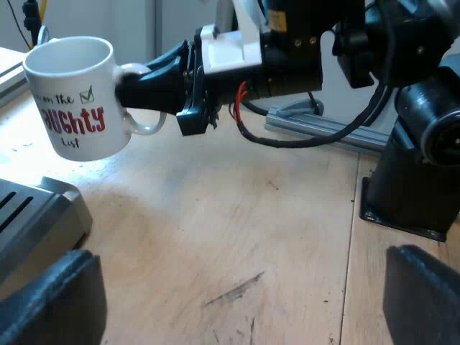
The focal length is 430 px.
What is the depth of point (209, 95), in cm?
37.9
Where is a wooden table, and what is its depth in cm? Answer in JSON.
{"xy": [236, 223], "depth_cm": 45.1}
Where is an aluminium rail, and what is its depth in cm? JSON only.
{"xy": [323, 129], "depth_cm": 57.5}
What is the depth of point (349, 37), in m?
0.34
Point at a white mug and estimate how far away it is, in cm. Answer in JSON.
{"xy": [72, 100], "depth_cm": 37.9}
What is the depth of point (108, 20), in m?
1.39
